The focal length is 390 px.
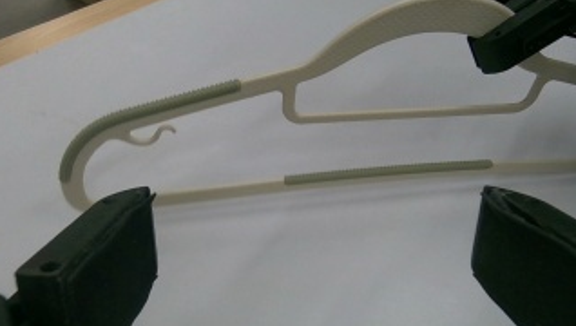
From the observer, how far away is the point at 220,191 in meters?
0.273

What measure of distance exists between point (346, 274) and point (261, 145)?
12.4 cm

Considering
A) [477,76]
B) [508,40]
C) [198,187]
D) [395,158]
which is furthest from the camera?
[477,76]

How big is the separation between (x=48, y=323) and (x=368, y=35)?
0.187 metres

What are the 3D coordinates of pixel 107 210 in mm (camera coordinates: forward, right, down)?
(81, -38, 10)

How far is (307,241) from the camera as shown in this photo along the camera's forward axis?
24.8 cm

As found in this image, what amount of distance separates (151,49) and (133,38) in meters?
0.031

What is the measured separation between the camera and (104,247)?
70 millimetres

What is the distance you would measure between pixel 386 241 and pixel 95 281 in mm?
210

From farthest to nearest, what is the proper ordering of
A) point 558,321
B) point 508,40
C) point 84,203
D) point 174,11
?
1. point 174,11
2. point 84,203
3. point 508,40
4. point 558,321

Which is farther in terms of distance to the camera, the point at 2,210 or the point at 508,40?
the point at 2,210

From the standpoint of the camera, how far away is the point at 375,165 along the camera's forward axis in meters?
0.301

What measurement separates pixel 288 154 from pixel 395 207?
88 millimetres

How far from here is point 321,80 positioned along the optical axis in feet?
1.240

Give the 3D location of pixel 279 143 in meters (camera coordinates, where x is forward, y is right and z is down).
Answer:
(0.312, -0.007, -0.015)

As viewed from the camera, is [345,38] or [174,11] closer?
[345,38]

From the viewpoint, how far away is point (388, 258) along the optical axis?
0.243 meters

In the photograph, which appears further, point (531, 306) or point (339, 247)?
point (339, 247)

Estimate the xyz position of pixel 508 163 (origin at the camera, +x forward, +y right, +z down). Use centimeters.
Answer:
(30.3, 16.6, 0.1)

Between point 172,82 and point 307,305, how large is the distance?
0.243 metres

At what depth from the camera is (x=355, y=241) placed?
0.820 ft

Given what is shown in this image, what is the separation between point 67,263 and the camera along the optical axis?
0.203 feet

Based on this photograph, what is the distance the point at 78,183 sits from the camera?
228 mm
